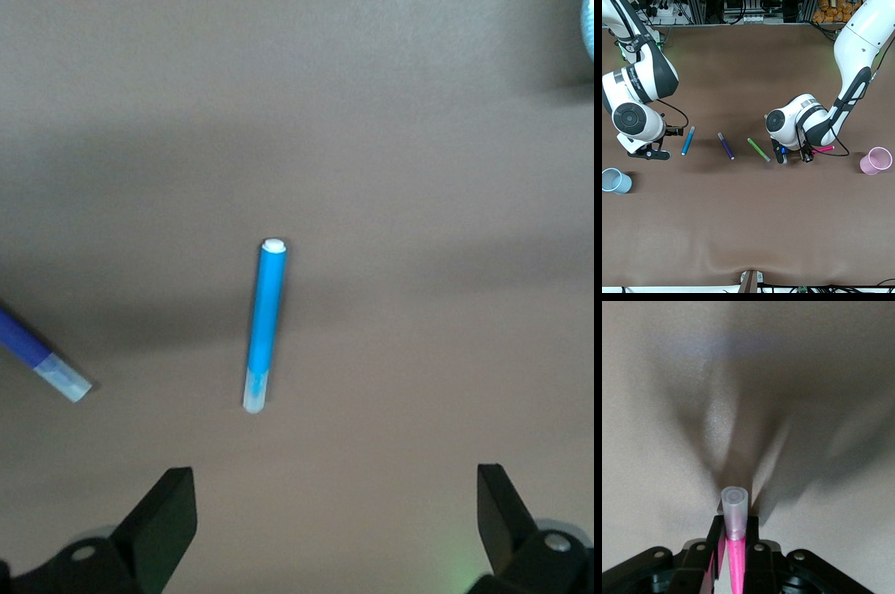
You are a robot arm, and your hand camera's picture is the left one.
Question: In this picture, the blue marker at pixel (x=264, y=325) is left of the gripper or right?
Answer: Left.

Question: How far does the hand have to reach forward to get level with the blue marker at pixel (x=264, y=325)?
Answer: 168 millimeters.

